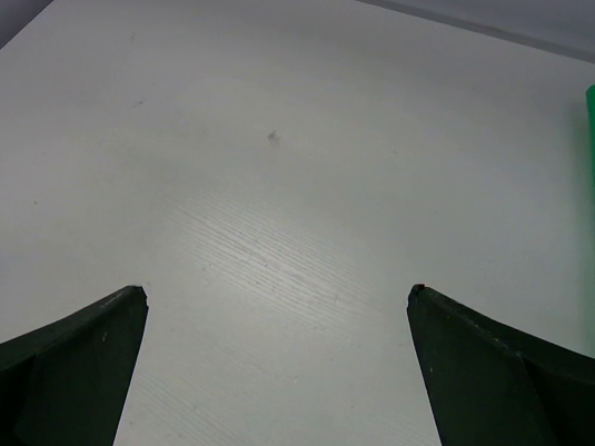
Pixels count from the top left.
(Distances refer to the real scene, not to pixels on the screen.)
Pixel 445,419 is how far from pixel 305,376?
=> ~284 mm
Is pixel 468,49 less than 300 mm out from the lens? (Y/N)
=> N
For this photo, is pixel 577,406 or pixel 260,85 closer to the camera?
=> pixel 577,406
